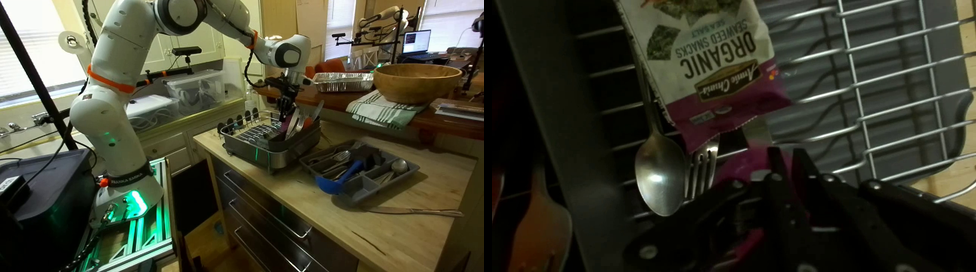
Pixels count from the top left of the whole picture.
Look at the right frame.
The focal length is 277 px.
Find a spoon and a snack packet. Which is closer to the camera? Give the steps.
Spoon: at (660, 173), depth ≈ 22.6 cm
Snack packet: at (715, 52), depth ≈ 18.4 cm
Compare the depths: 18.4 < 22.6
Closer to the camera: snack packet
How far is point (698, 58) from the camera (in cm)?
18.4
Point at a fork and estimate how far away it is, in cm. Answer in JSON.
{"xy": [702, 168], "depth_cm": 22.9}
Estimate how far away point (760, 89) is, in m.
0.186
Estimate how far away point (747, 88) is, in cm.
18.6
